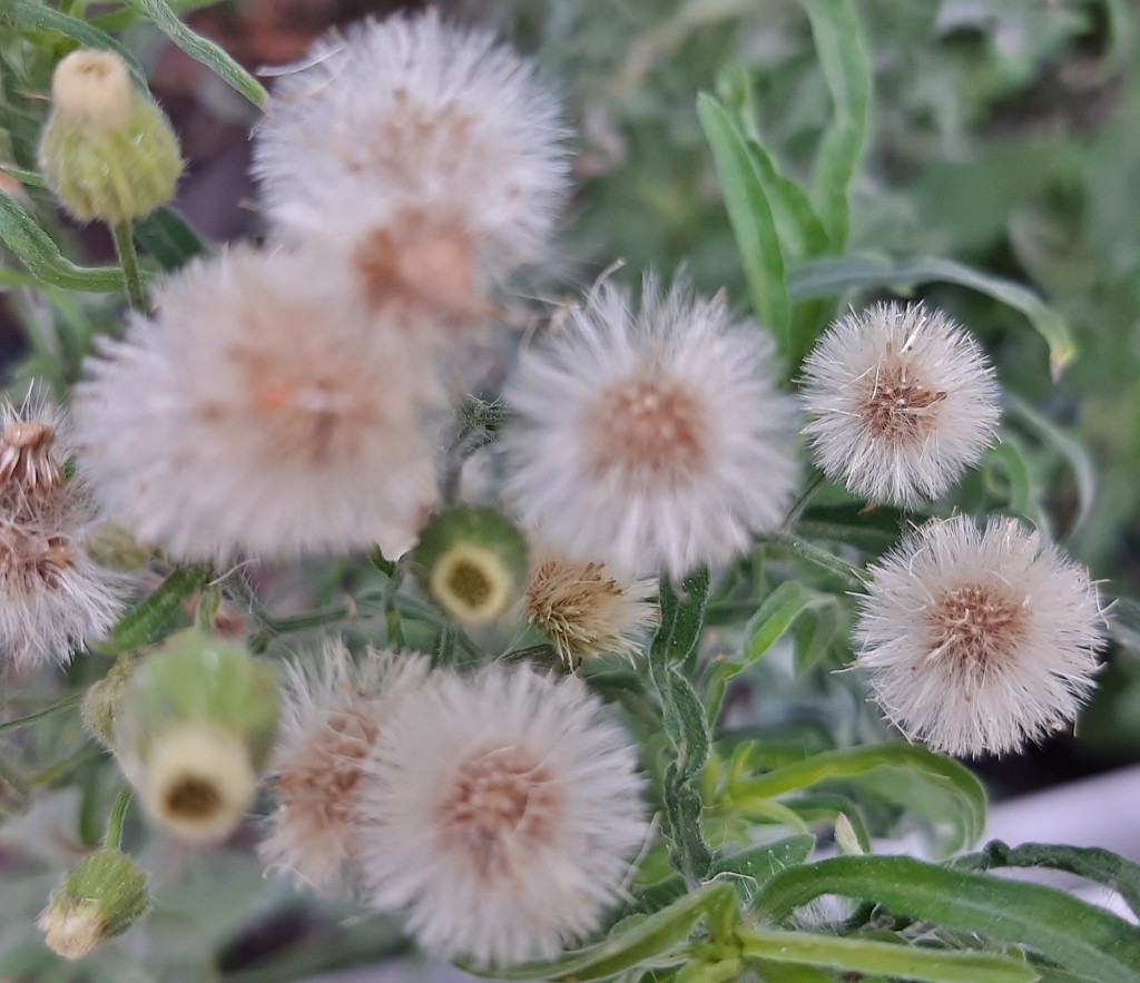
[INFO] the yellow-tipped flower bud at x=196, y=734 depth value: 7.4 centimetres
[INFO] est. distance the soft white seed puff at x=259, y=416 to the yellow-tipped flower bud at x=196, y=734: 1.5 centimetres
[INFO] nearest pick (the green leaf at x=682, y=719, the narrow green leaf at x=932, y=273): The green leaf
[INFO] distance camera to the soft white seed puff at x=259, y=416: 7.4 centimetres
